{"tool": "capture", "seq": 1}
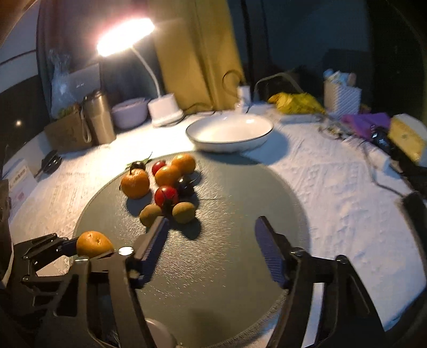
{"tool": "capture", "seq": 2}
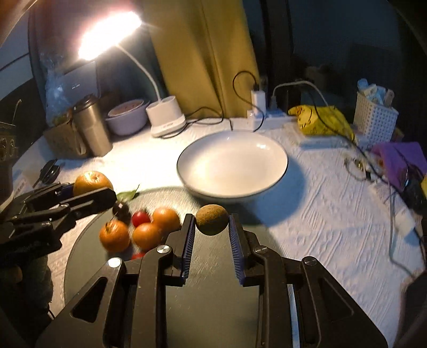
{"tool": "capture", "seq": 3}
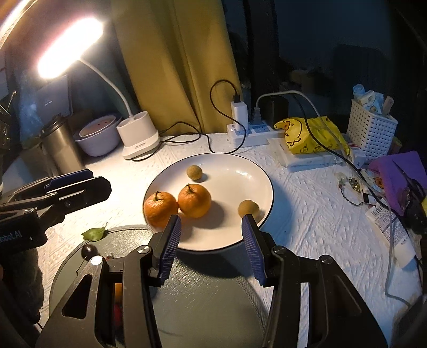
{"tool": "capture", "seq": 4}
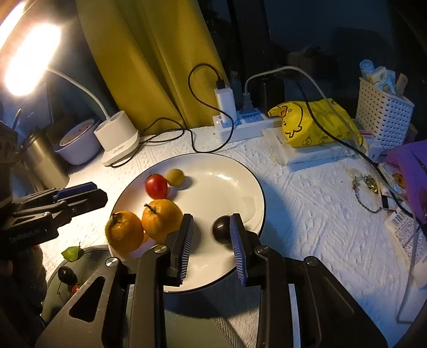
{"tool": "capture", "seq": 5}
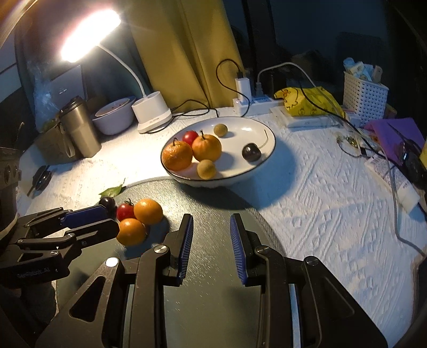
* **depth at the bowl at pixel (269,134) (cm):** 24
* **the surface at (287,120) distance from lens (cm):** 28
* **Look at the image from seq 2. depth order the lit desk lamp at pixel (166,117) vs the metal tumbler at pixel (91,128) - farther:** lit desk lamp
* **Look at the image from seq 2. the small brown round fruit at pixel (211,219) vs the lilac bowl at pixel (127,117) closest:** small brown round fruit
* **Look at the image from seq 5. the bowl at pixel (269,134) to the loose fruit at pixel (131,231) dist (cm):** 23
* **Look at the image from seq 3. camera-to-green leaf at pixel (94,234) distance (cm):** 20
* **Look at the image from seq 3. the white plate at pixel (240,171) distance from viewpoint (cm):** 26
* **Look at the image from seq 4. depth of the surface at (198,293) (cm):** 12
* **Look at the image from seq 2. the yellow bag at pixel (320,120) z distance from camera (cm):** 26
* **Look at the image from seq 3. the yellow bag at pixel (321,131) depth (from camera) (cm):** 24
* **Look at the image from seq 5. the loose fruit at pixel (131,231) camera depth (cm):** 15
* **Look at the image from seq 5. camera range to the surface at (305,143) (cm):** 25
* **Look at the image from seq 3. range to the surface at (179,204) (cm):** 20
